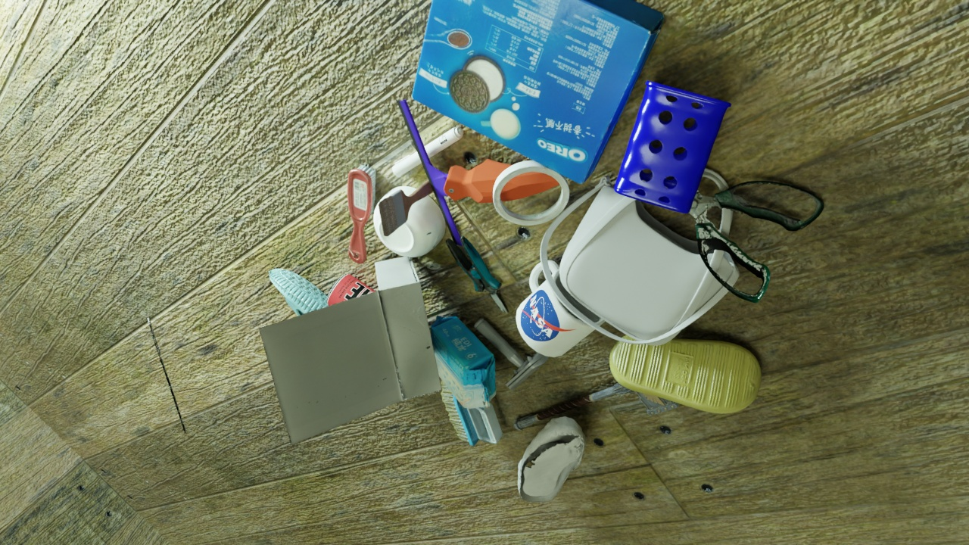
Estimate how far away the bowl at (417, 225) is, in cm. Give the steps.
Opposite edges: (372, 221), (445, 222)
Physical size across the line of sight ≈ 10.5 cm
Size in pixels = √((445 - 372)² + (222 - 221)²) = 73 px
Focal length ≈ 690 px
Depth = focal length × physical size / size in pixels = 690 × 10.5 / 73 = 99.2 cm
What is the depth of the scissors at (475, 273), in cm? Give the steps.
Opposite edges: (451, 239), (504, 312)
Physical size across the line of sight ≈ 13.1 cm
Size in pixels = √((504 - 451)² + (312 - 239)²) = 90 px
Depth = focal length × physical size / size in pixels = 690 × 13.1 / 90 = 100.4 cm
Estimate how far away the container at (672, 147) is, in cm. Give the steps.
Opposite edges: (688, 91), (653, 205)
Physical size across the line of sight ≈ 12.2 cm
Size in pixels = √((688 - 653)² + (205 - 91)²) = 119 px
Depth = focal length × physical size / size in pixels = 690 × 12.2 / 119 = 70.7 cm
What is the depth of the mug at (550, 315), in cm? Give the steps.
Opposite edges: (532, 269), (587, 336)
Physical size across the line of sight ≈ 11.7 cm
Size in pixels = √((587 - 532)² + (336 - 269)²) = 87 px
Depth = focal length × physical size / size in pixels = 690 × 11.7 / 87 = 92.8 cm
